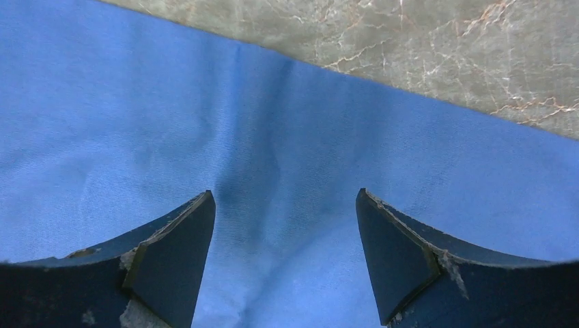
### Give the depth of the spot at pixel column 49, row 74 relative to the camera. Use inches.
About 5.4 inches.

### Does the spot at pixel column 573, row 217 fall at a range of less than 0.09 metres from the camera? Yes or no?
no

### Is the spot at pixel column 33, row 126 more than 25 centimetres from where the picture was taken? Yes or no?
no

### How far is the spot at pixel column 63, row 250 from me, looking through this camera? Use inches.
Somewhere near 6.2 inches.

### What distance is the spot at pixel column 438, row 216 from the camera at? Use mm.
Around 181 millimetres.

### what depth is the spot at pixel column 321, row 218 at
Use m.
0.173 metres from the camera.

